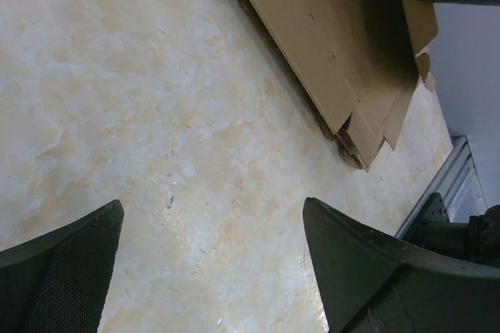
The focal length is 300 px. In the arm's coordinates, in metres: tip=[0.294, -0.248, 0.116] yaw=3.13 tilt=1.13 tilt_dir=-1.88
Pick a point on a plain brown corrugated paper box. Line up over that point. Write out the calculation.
Plain brown corrugated paper box: pixel (351, 41)
Where the gripper would land: (144, 210)
Offset right in the image ≈ 0.239 m
Offset up in the image ≈ 0.209 m
Image right, in the arm's axes = (cos(yaw), sin(yaw)) = (cos(3.13), sin(3.13)) = (-1.000, 0.012)
Image up, in the arm's axes = (-sin(yaw), cos(yaw)) = (-0.012, -1.000)
Move = offset right · image right + offset up · image up = 0.239 · (-1.000, 0.012) + 0.209 · (-0.012, -1.000) = (-0.242, -0.206) m
Goal = tip + move = (0.294, -0.248) + (-0.242, -0.206) = (0.052, -0.454) m
Distance to move = √((-0.242)² + (-0.206)²) = 0.318 m
Already lined up (within 0.02 m)? 0.318 ≥ 0.02, so no
